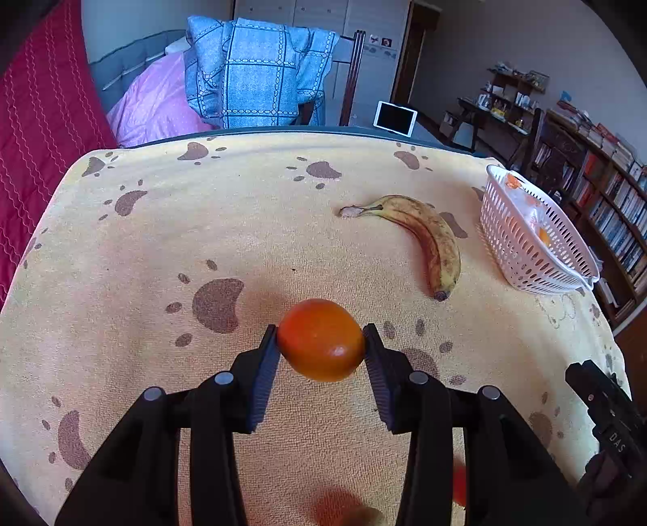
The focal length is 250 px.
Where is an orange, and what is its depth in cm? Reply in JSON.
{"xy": [320, 338], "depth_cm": 9.8}
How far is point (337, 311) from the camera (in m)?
0.109
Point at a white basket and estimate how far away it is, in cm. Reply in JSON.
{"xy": [533, 267], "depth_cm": 16.4}
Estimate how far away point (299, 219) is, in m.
0.225
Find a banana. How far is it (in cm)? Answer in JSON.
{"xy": [416, 216], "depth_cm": 22.0}
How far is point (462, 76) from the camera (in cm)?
233.8
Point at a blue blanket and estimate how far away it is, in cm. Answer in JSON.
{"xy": [248, 72], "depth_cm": 41.0}
